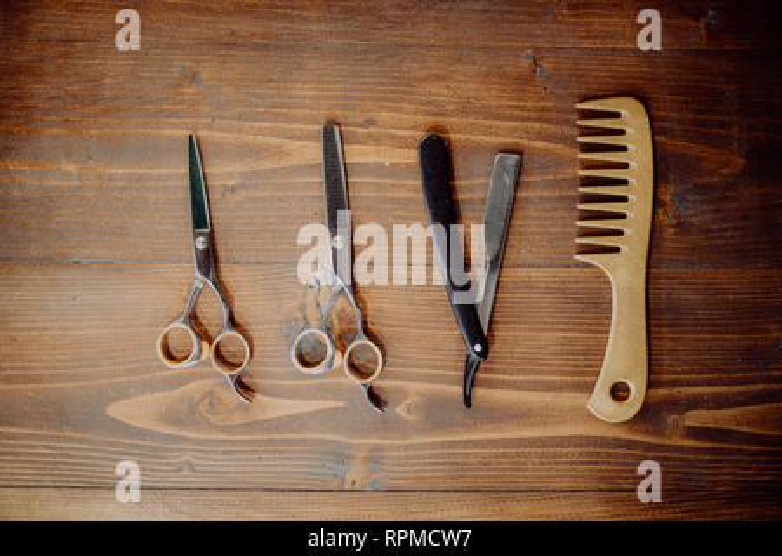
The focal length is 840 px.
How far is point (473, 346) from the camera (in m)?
0.504
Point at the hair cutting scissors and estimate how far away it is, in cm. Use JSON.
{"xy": [339, 285], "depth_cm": 50.5}
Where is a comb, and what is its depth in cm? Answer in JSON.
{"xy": [621, 247], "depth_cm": 50.8}
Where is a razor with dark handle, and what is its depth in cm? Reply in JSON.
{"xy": [447, 247], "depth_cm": 50.9}
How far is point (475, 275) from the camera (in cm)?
51.3
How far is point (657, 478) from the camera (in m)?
0.524
